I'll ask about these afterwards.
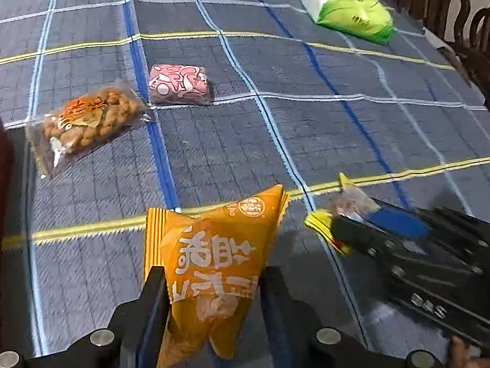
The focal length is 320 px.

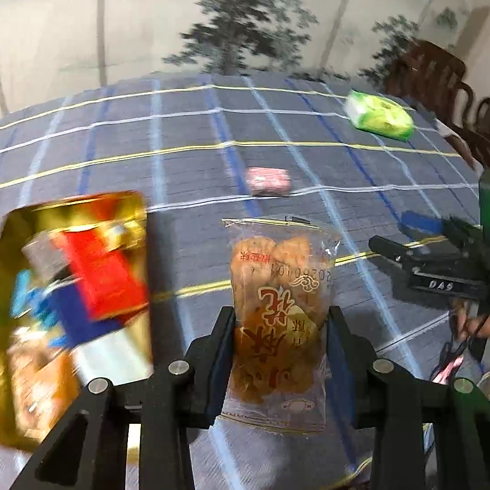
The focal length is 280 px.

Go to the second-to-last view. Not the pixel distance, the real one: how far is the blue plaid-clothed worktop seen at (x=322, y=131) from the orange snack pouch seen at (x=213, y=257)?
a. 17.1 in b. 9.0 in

b

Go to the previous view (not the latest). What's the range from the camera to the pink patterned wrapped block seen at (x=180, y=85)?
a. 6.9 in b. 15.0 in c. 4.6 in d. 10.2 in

d

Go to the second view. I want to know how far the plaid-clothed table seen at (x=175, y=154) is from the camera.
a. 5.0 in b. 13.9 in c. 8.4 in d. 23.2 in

b

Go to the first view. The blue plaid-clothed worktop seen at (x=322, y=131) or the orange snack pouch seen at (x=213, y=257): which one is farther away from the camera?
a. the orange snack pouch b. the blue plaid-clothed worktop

b

